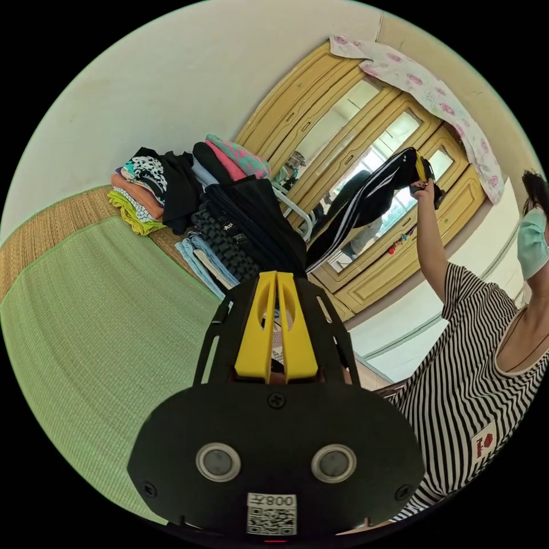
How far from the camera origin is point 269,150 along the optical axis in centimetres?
107.3

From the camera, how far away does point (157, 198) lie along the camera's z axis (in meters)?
0.477

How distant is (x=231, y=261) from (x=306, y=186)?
108.1 cm

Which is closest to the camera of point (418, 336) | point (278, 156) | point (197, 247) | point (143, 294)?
point (143, 294)

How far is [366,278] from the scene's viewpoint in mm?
1433

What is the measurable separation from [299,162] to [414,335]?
231.2 centimetres

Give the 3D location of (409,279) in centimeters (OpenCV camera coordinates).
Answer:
(134.7, 0.4, 134.4)

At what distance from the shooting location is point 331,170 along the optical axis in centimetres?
108.4

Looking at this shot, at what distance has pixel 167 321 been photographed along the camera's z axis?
1.366ft

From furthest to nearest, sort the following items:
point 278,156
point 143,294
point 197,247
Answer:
point 278,156
point 197,247
point 143,294

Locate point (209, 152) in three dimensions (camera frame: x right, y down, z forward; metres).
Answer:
(-0.409, -0.741, 0.720)

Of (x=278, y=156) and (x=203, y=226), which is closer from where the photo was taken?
(x=203, y=226)

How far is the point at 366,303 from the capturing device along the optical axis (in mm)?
1607

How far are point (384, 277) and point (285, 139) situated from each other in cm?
152.9

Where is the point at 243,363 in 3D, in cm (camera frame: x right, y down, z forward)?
(-1.5, 3.7, 6.4)

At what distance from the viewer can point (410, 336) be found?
61.06 inches

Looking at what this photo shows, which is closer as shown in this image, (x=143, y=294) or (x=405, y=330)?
(x=143, y=294)

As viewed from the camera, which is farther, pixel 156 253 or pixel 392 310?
pixel 392 310

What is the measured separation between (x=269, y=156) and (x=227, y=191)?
990 mm

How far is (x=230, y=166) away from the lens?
0.785m

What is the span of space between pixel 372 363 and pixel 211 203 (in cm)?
265.4

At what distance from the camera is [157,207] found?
0.484 meters

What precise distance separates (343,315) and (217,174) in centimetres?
178.1
